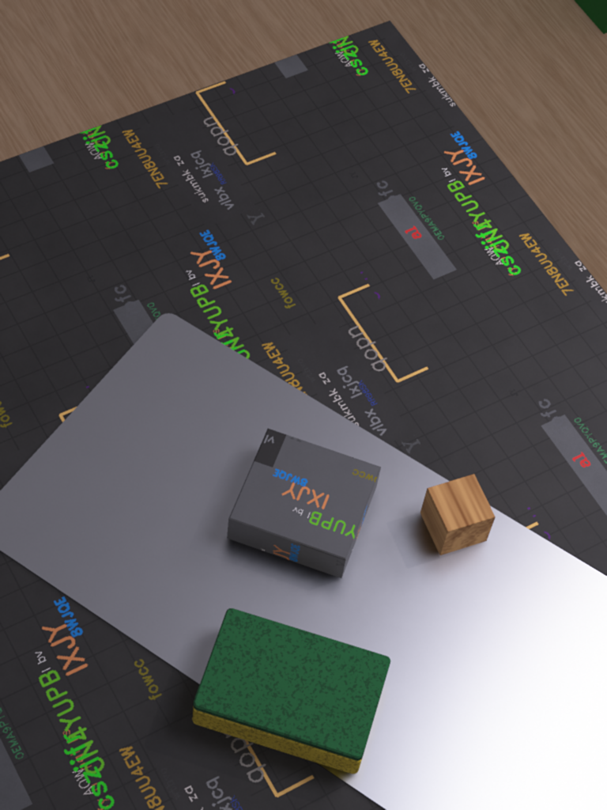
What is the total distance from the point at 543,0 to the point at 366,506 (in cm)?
169.6

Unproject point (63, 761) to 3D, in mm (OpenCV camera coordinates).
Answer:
(-145, 215, 989)

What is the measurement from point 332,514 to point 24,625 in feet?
0.683

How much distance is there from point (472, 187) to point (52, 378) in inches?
14.11

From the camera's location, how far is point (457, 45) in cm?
250.9

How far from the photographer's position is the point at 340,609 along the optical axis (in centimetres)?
105.6

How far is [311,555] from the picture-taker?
105.6cm

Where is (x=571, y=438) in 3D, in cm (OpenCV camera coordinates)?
(18.7, 2.3, 114.1)

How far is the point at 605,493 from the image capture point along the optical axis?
3.673ft

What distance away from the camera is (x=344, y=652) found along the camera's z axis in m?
1.007

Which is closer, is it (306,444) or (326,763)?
(326,763)

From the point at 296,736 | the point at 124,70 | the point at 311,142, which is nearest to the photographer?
the point at 296,736

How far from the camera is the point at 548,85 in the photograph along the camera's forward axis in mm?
2479

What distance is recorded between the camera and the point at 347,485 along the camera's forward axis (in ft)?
3.520

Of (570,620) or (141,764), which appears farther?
(570,620)

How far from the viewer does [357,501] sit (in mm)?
1067

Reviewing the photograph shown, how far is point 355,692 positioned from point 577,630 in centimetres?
16.3
